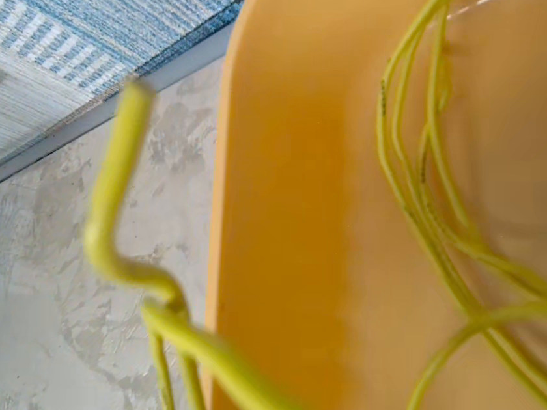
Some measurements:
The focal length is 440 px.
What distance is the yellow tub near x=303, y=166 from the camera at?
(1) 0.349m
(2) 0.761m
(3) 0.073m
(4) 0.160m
(4) 0.160m

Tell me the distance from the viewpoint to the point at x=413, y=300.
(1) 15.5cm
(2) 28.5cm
(1) 15.5cm

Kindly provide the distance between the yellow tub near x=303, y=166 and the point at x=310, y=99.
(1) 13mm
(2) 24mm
(2) 24mm

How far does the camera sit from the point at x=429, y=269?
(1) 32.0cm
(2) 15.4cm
(2) 15.4cm

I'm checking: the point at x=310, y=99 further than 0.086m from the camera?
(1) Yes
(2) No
(1) Yes

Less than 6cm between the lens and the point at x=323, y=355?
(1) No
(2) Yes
(1) No

